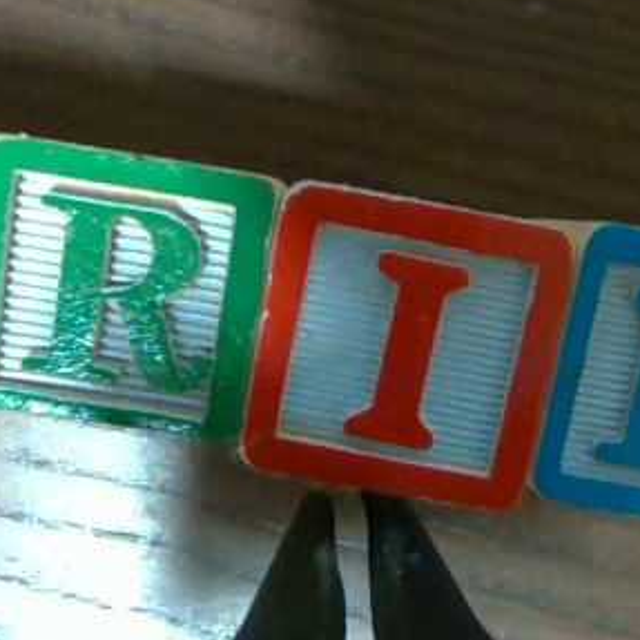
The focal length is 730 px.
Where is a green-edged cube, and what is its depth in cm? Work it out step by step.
Position in the image: (117, 248)
Edge pixels: (95, 418), (132, 153)
Size in pixels = √((132 − 95)² + (418 − 153)²) = 268 px
Actual size ≈ 2.7 cm
Distance = focal length × actual size ÷ size in pixels = 730 × 2.7 ÷ 268 = 7.4 cm
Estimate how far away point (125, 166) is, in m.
0.072
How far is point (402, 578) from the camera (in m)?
0.069
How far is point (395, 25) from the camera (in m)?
0.100
